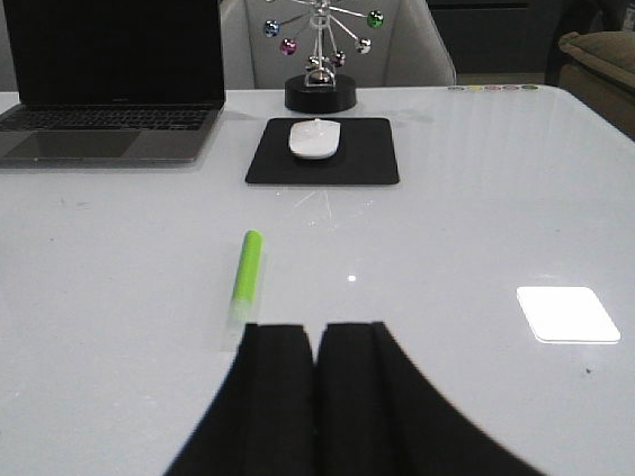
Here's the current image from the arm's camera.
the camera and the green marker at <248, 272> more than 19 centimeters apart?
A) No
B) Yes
B
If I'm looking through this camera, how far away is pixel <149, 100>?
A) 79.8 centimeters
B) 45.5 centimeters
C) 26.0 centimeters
A
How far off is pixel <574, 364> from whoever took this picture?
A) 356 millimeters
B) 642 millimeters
A
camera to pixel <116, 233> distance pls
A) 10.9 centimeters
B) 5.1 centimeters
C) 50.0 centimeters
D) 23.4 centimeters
C
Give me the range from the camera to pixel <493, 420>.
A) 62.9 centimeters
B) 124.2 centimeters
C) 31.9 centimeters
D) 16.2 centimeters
C
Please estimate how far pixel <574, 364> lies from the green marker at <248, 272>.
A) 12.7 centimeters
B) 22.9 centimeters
B
